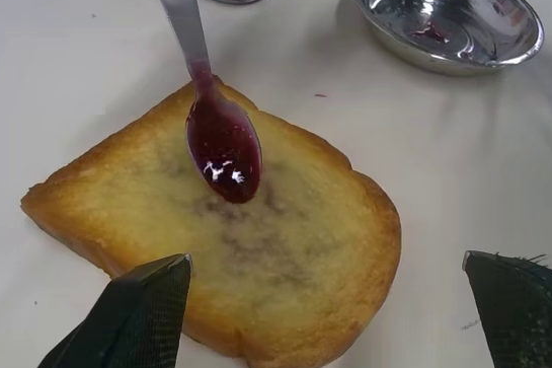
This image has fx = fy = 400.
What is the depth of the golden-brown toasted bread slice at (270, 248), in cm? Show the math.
True span ≈ 13.6 cm
Opposite edges: (114, 134), (369, 320)
Span in pixels = √((369 - 114)² + (320 - 134)²) = 316 px
Distance = focal length × true span / span in pixels = 400 × 13.6 / 316 = 17.2 cm
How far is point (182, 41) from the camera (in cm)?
13.6
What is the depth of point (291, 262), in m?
0.16
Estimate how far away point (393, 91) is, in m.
0.26
